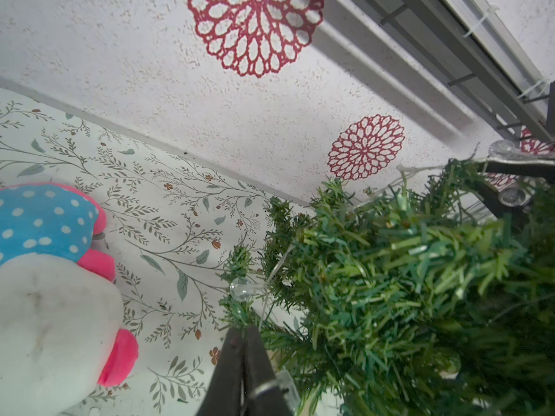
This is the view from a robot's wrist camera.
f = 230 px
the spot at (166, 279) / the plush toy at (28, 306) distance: 15 centimeters
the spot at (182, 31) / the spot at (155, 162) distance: 20 centimeters
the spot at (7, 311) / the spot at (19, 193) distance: 11 centimeters
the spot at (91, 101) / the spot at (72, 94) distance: 3 centimeters
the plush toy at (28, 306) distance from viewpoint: 14 centimeters
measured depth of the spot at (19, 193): 19 centimeters
